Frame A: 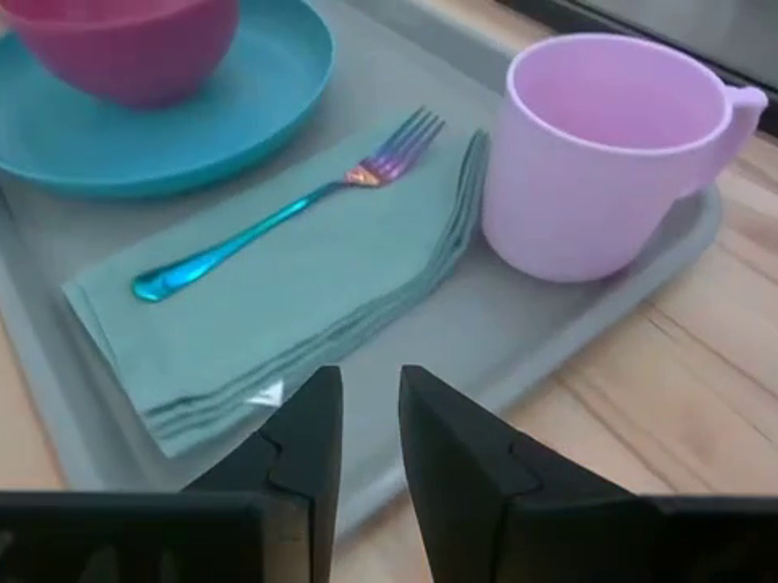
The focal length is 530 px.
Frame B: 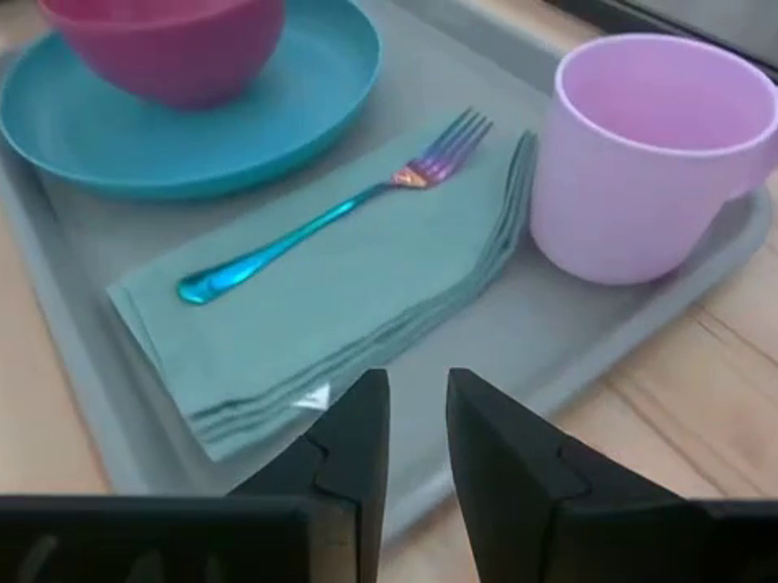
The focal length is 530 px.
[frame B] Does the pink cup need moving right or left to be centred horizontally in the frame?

left

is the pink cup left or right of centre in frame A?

right

